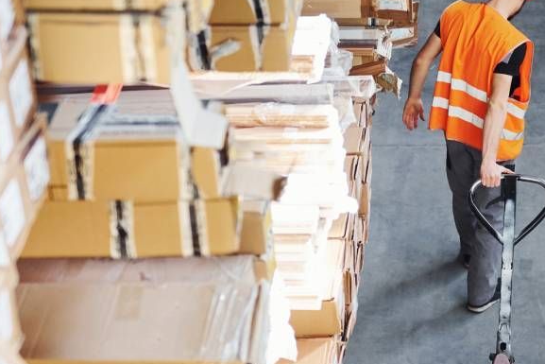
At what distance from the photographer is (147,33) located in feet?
6.72

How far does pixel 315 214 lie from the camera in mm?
4292

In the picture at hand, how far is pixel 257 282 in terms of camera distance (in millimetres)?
2435

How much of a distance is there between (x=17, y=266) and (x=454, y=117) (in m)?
4.24

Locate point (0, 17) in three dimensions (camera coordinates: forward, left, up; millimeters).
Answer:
(1906, 417, 252)

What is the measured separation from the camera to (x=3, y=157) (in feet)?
6.11

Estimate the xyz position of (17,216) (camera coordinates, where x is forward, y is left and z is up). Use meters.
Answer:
(1.98, 0.41, -0.06)

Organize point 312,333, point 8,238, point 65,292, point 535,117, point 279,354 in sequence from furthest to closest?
point 535,117
point 312,333
point 279,354
point 65,292
point 8,238

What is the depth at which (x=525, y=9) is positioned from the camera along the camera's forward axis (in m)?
10.4

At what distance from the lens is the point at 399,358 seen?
633 cm

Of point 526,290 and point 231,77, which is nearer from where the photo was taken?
point 231,77

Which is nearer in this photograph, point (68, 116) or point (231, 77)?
point (68, 116)

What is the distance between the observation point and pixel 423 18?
1031cm

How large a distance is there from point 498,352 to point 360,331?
106 cm

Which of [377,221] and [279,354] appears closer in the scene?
[279,354]

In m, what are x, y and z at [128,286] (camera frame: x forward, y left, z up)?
(2.43, 0.29, -0.21)

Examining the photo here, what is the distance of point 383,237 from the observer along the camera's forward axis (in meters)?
7.37

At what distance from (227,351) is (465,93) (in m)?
4.32

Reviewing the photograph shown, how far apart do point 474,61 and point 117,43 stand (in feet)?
14.3

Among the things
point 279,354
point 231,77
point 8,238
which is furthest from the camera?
point 231,77

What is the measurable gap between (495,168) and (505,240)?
570 mm

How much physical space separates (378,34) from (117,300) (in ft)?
16.0

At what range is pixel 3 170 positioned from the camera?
1.82m
